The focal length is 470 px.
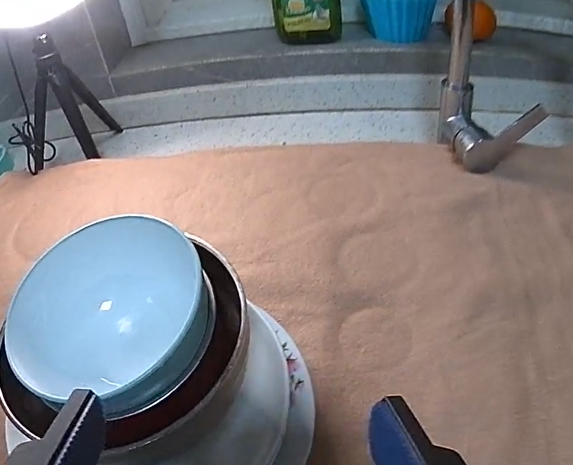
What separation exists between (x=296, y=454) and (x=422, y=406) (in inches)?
3.72

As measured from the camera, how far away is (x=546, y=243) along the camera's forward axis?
37.5 centimetres

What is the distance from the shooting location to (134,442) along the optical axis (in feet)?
0.591

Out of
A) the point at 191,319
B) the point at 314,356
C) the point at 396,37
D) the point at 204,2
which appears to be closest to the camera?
the point at 191,319

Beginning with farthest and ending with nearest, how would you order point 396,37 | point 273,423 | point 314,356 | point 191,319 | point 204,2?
point 204,2
point 396,37
point 314,356
point 273,423
point 191,319

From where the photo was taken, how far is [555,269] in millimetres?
355

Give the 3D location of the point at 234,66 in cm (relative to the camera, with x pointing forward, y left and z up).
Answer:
(60.9, 6.5, 22.6)

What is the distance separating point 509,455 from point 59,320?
28.2 cm

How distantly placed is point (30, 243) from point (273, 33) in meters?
0.447

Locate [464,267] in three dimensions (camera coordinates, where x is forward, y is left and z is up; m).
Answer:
(0.367, -0.146, -0.026)

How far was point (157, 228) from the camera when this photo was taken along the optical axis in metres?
0.241

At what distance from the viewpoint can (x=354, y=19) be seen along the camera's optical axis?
25.93 inches

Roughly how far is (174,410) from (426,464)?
133 millimetres

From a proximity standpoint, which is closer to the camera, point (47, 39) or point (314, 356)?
point (314, 356)

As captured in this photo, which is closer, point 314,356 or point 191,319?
point 191,319

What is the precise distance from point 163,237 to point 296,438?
135mm

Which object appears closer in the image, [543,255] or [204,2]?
[543,255]

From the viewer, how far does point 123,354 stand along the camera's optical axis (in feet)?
0.659

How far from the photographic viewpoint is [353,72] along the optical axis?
0.605 m

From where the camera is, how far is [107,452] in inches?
7.04

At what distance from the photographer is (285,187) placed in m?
0.461

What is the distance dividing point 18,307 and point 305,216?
0.868 feet

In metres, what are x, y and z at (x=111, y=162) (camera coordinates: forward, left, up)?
(0.533, 0.207, 0.087)
